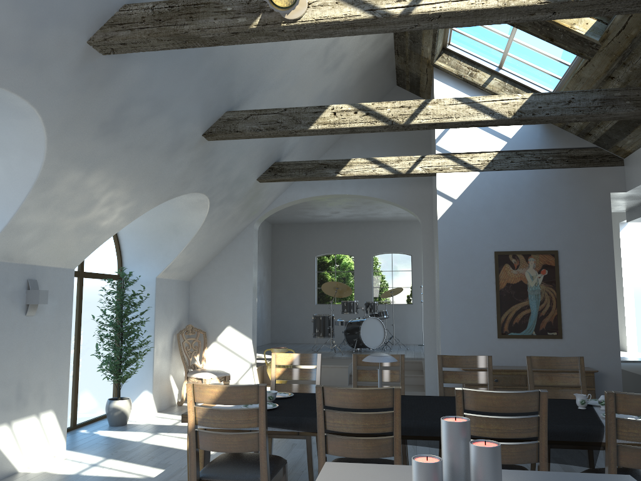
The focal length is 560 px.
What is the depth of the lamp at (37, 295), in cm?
503.3
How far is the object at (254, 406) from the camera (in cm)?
379.2
